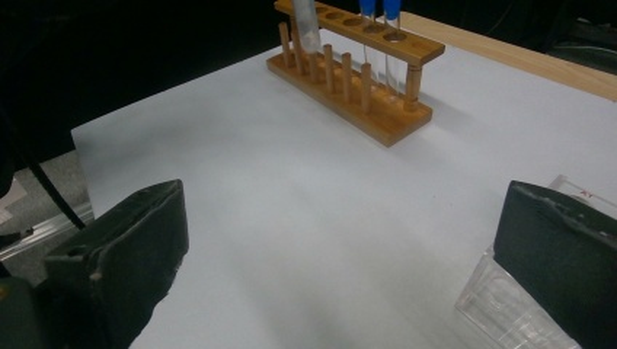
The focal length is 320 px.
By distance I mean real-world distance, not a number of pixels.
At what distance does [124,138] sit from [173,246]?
367mm

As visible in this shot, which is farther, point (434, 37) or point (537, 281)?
point (434, 37)

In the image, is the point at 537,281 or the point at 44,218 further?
the point at 44,218

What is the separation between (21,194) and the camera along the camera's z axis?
124.4cm

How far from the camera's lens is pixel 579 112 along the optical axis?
0.330 meters

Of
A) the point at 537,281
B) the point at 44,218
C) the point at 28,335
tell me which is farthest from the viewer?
the point at 44,218

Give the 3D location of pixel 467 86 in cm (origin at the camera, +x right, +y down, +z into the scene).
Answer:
(19.5, -10.7, 38.5)

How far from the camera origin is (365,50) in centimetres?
33.6

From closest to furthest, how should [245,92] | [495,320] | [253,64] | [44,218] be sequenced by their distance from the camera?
[495,320] < [245,92] < [253,64] < [44,218]

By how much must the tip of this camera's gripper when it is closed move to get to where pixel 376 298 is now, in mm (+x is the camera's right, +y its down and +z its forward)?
(39, 80, 107)

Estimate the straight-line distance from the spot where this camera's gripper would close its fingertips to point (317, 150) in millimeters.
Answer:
224

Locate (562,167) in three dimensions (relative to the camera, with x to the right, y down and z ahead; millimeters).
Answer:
(229, -5, 282)

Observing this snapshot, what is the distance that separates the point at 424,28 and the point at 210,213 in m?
0.492

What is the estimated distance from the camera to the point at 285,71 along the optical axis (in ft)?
1.399

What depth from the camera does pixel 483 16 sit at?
132.6 centimetres

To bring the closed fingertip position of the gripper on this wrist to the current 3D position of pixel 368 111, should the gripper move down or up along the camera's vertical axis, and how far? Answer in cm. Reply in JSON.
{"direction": "up", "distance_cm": 7.4}

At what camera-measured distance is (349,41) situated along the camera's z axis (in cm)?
50.1

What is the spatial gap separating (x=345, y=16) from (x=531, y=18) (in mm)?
1407

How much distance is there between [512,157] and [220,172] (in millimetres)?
286

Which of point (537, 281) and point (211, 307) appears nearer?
point (537, 281)

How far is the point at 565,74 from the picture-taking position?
413mm

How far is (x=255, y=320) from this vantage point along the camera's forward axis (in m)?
0.218

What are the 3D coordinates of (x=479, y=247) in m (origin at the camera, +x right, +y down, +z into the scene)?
(0.129, 0.056, 0.238)

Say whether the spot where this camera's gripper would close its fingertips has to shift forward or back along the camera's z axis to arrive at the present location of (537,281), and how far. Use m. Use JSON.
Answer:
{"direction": "back", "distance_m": 0.039}

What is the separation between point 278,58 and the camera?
45.9 centimetres

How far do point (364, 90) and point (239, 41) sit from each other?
27.85 inches

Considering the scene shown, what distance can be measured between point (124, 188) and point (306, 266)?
0.699 ft
